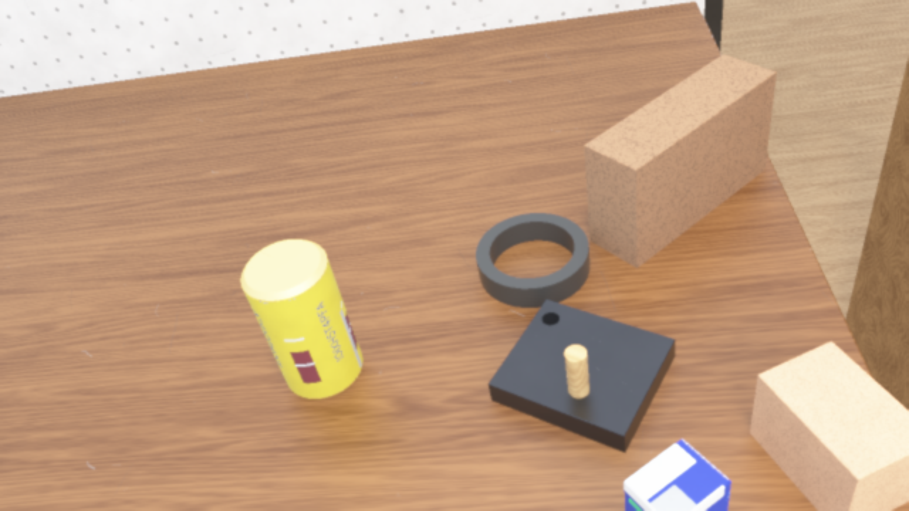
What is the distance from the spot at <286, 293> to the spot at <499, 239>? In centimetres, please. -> 23
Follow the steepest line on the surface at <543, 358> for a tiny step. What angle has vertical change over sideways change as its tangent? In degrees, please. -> 0
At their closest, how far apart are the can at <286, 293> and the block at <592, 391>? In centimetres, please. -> 11
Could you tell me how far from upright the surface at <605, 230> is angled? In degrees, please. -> 0
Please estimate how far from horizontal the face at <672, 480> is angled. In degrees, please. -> 0
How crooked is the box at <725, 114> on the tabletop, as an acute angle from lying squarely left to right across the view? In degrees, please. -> 39
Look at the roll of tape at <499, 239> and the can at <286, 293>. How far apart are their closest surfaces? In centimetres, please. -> 12
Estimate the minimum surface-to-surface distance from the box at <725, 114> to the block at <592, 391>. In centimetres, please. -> 8
